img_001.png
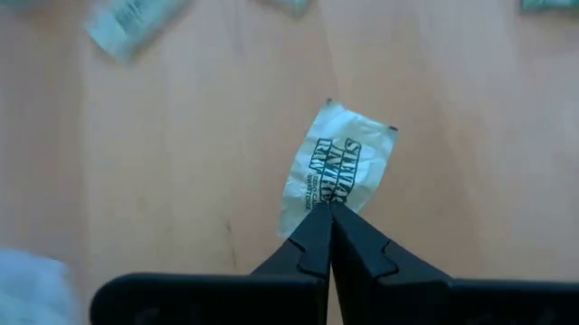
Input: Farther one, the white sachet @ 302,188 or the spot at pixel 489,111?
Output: the spot at pixel 489,111
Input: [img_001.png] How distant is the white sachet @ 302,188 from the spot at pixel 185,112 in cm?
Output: roughly 8.2 cm
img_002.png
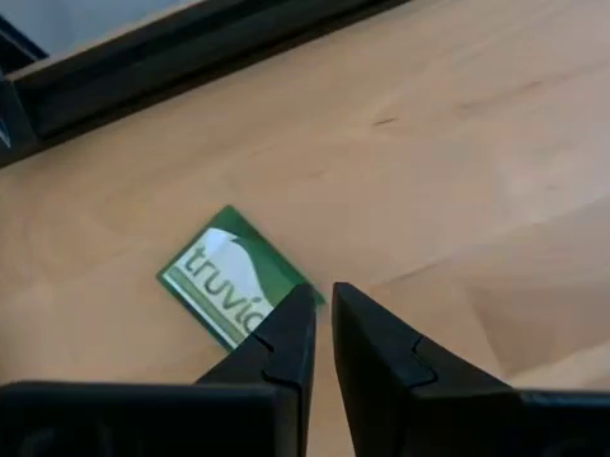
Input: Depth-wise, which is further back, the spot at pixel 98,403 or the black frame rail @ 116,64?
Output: the black frame rail @ 116,64
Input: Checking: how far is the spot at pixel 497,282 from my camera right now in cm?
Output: roughly 15.6 cm
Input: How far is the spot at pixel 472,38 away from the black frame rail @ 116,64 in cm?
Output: roughly 14.1 cm
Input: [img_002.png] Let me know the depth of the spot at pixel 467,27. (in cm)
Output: roughly 16.8 cm
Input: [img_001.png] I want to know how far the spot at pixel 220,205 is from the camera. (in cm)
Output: roughly 14.6 cm
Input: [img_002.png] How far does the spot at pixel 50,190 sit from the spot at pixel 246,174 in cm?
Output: roughly 8.2 cm
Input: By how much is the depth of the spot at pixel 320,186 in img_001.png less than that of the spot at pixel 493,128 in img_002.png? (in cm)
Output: 4.8 cm
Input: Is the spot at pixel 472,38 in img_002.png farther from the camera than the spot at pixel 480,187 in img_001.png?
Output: yes
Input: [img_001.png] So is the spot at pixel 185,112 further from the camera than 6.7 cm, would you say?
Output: yes
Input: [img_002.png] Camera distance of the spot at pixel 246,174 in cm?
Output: roughly 16.1 cm
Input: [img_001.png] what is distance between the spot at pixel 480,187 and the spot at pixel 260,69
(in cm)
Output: roughly 12.7 cm
